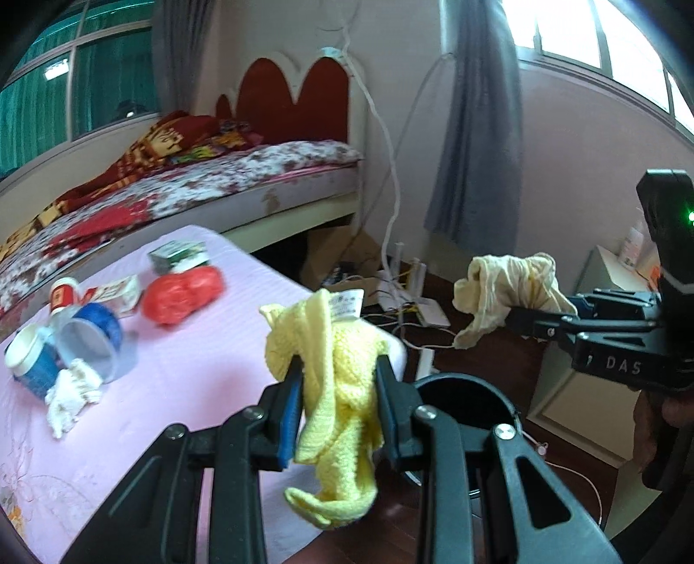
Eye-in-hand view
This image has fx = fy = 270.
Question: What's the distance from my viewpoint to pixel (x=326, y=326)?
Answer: The depth is 108 millimetres.

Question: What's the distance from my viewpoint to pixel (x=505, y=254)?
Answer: The depth is 639 millimetres.

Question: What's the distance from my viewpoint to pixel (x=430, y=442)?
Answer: The depth is 64 millimetres.

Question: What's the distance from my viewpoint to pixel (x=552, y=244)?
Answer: The depth is 647 millimetres.

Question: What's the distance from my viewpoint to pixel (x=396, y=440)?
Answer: The depth is 69 millimetres.

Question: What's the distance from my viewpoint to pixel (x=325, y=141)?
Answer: The depth is 880 millimetres.

